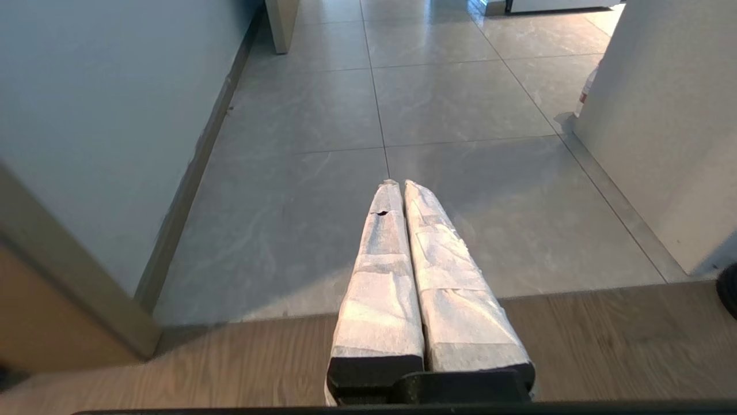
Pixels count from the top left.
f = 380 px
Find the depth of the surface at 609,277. Approximately 886 millimeters
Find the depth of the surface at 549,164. Approximately 1184 millimeters
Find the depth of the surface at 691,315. Approximately 811 millimeters
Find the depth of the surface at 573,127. Approximately 1327 millimeters
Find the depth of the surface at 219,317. Approximately 849 millimeters
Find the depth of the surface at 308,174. Approximately 1193 millimeters
